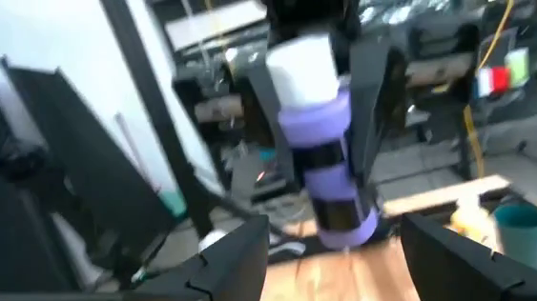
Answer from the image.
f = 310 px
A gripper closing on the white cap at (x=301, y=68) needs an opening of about twenty-six millimetres.
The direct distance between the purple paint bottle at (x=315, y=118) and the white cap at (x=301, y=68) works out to twenty millimetres.
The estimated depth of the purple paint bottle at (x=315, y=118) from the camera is one hundred twenty-three millimetres.
